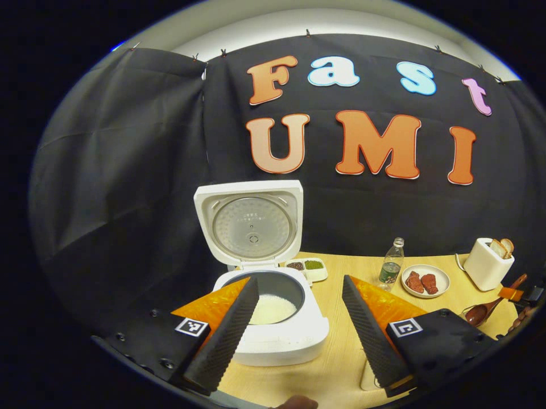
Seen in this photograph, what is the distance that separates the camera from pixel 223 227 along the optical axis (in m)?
0.415

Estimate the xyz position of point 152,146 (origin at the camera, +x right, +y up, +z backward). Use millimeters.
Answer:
(-553, 293, -650)

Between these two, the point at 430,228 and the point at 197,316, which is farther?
the point at 430,228

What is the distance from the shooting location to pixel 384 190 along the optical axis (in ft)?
1.990

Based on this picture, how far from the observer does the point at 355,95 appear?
0.537m

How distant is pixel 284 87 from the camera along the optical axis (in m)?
0.680

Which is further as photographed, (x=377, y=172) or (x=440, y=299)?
(x=377, y=172)

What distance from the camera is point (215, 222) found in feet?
1.335

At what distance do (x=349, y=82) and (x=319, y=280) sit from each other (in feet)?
2.898

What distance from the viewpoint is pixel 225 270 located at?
119.2cm

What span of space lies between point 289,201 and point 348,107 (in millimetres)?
533

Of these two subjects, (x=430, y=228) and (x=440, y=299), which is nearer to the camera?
(x=440, y=299)

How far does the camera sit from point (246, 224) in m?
0.413

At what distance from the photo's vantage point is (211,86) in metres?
0.866

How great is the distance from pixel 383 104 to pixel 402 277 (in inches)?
28.75

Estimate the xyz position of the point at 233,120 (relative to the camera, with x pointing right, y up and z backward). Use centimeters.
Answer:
(-23.8, 53.1, -91.1)

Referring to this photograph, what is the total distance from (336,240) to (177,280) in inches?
33.50
